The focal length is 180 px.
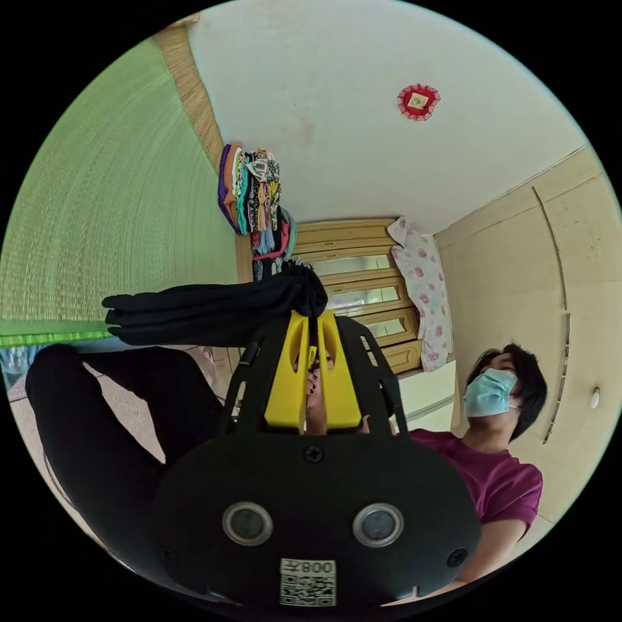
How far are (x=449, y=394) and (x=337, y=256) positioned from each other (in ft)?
10.237

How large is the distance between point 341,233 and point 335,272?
0.618 metres

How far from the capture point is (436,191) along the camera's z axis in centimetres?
171.1

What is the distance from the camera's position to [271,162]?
3.396ft

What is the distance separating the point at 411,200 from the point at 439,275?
4.301ft

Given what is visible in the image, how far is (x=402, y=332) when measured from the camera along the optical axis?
7.891ft

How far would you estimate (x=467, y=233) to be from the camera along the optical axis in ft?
7.256

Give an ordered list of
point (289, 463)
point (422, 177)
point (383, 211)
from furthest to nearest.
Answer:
point (383, 211) → point (422, 177) → point (289, 463)

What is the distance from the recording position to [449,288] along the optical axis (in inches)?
110.15

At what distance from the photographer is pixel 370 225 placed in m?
2.494

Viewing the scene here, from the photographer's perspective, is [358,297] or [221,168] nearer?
[221,168]

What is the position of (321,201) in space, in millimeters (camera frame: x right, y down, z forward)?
(83, -1456, 2050)

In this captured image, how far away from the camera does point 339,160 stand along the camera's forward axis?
1368mm

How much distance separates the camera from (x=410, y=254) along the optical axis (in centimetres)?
244.7

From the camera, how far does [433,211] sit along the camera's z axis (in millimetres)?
2154

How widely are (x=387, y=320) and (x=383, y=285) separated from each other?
50.4 cm

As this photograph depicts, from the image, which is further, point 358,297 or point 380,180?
point 358,297

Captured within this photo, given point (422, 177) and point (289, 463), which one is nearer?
point (289, 463)

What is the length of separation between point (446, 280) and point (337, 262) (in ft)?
7.033

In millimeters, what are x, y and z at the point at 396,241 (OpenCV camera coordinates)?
(1227, -1130, 2444)

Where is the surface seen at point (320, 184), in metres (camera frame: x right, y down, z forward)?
(0.065, -1.469, 1.715)

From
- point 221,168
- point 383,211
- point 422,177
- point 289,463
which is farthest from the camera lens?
point 383,211

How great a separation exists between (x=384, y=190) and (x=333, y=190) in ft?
2.092
